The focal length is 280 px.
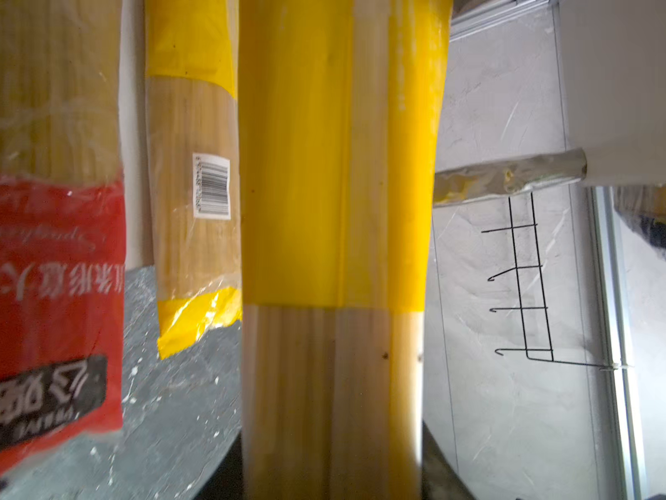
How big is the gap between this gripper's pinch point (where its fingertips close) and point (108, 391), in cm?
9.4

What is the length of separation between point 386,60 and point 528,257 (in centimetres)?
63.2

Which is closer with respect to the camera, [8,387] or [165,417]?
[8,387]

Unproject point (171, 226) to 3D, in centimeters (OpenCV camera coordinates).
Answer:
(-9.5, -1.3, 16.4)

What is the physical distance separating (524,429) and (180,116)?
777mm

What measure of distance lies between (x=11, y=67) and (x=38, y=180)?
0.122ft

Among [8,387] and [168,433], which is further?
[168,433]

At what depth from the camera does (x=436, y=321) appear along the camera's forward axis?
25.75 inches

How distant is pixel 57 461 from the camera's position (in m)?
0.180

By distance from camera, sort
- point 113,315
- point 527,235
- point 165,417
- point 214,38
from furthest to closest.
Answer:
point 527,235 → point 165,417 → point 214,38 → point 113,315

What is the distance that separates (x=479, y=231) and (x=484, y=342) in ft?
0.740

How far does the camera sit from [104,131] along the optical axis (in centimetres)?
12.4

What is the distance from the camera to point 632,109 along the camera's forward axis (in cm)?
16.8

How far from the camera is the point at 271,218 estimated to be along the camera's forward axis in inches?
2.25

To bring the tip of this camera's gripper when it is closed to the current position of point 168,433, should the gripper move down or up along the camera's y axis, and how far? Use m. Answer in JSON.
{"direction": "down", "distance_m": 0.097}

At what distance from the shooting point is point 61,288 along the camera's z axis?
0.104 metres

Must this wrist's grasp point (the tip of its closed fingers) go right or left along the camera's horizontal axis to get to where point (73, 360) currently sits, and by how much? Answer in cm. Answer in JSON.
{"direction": "left", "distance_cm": 9.6}

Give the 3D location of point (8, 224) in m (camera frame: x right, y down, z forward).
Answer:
(-0.108, -0.008, 0.093)

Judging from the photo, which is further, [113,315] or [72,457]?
[72,457]

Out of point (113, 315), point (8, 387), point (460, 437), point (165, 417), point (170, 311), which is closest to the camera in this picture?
point (8, 387)

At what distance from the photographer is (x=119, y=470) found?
20.9cm

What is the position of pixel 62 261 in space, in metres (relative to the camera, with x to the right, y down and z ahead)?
(-0.101, 0.004, 0.104)

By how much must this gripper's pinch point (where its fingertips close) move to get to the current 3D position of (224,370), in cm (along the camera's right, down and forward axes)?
(-11.3, 7.0, 20.2)

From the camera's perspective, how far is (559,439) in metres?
0.568

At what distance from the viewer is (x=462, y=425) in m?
0.650

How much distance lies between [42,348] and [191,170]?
106 mm

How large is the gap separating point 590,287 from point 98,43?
0.727 meters
